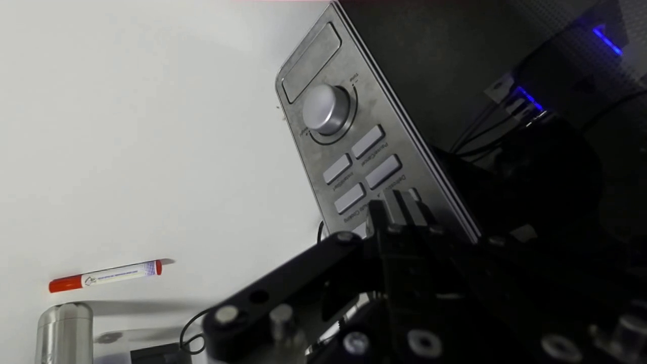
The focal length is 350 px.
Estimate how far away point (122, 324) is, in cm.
69.3
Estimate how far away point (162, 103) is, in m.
0.286
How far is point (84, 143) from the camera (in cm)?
29.5
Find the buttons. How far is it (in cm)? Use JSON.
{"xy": [383, 171], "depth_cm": 18.9}
